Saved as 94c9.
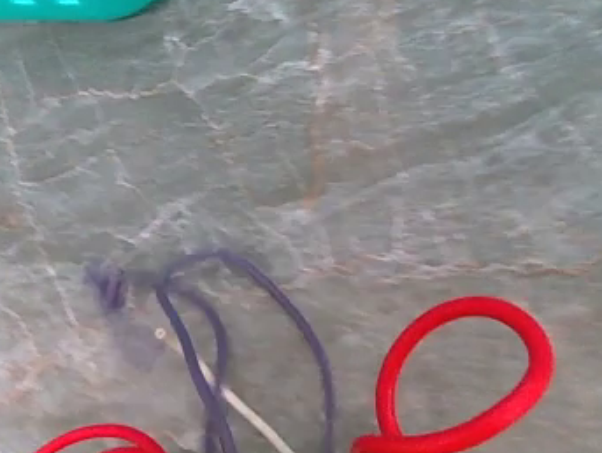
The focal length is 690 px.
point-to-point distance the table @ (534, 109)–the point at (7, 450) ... 12.9 cm
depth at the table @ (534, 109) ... 15.0 cm
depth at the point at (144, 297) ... 13.9 cm
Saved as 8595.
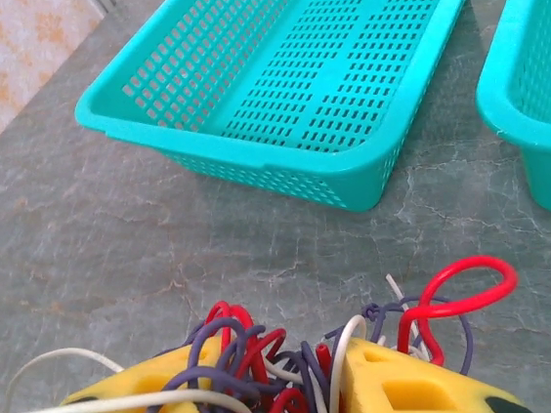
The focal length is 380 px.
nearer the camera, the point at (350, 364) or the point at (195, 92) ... the point at (350, 364)
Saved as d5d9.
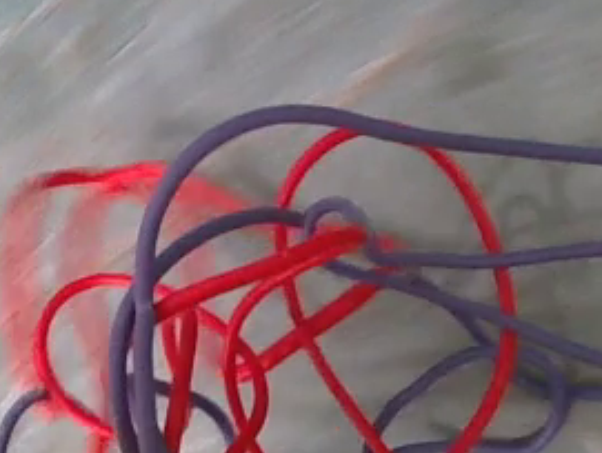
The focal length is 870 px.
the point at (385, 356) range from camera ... 14.3 cm
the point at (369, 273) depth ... 14.1 cm
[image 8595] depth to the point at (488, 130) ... 28.0 cm
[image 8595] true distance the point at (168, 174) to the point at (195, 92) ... 8.5 cm
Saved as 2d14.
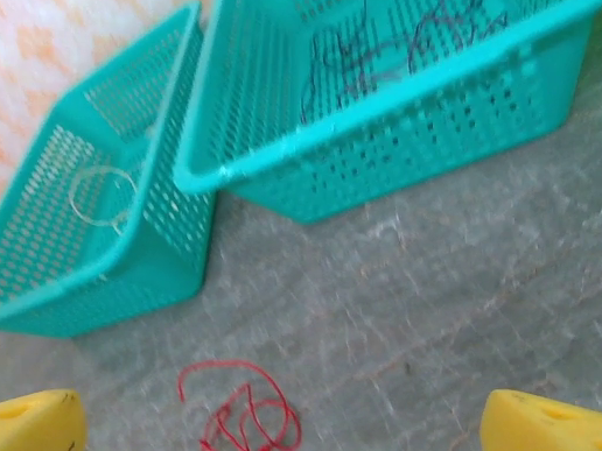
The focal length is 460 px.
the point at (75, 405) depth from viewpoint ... 8.8 cm
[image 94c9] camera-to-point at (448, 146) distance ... 14.8 cm
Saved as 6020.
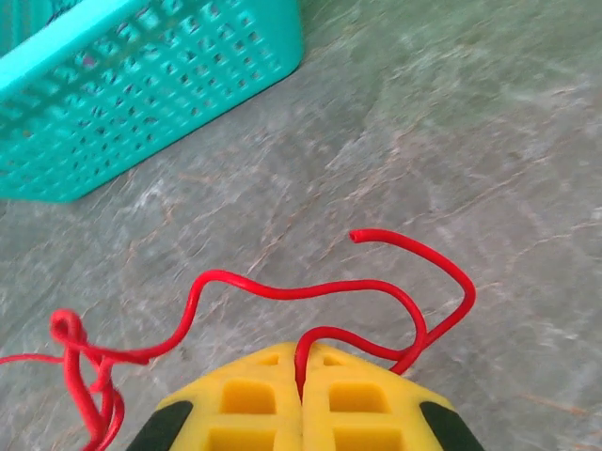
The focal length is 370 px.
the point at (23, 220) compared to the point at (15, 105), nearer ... the point at (15, 105)
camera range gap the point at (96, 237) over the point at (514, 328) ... 9.2 cm
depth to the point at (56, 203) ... 25.9 cm
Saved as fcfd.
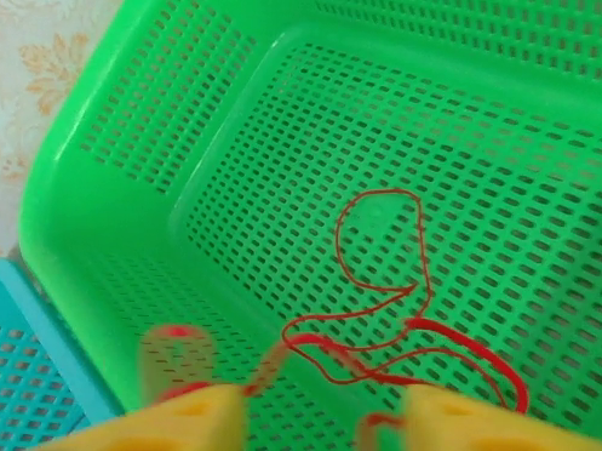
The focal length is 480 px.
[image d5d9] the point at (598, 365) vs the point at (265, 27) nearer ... the point at (598, 365)
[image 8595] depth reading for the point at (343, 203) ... 26.7 cm
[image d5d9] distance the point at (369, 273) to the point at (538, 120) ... 3.4 cm
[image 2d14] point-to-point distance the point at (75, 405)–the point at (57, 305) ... 30.6 cm
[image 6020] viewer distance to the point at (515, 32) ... 18.3 cm
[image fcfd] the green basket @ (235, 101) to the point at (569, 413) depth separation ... 16.5 cm
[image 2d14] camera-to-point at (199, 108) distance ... 33.3 cm
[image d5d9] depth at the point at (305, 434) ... 15.2 cm
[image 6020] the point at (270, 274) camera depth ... 18.6 cm
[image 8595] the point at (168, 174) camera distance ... 38.9 cm
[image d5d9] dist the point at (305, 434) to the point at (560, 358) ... 4.6 cm
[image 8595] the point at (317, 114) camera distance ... 35.0 cm
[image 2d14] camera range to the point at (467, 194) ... 29.7 cm
